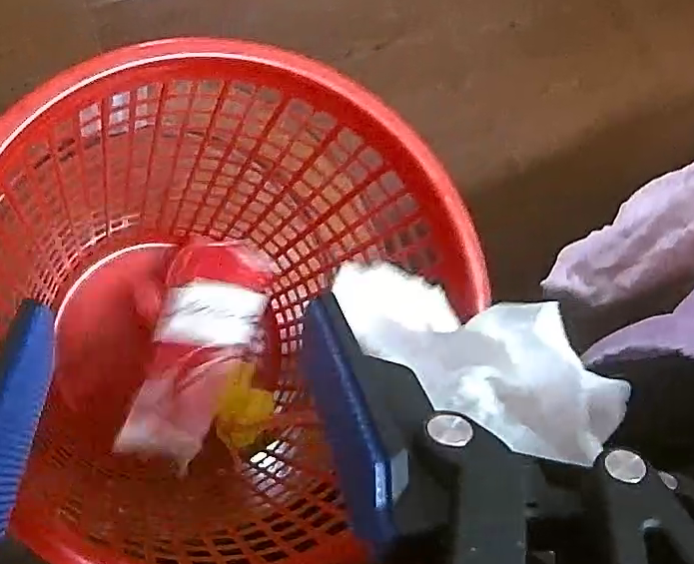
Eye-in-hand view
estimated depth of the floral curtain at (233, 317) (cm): Can't see any floral curtain
red basket (x, y): (377, 137)
